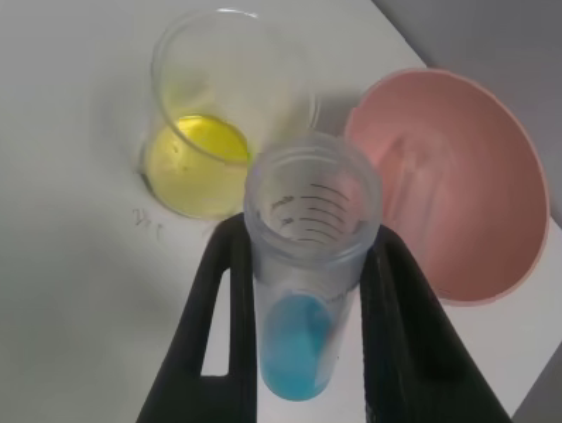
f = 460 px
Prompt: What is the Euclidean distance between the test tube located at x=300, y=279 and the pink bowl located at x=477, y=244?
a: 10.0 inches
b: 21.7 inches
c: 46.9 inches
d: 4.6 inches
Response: a

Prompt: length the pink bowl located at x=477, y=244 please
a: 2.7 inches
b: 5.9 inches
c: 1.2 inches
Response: b

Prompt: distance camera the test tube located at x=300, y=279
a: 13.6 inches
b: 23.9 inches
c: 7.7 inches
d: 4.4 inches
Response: d

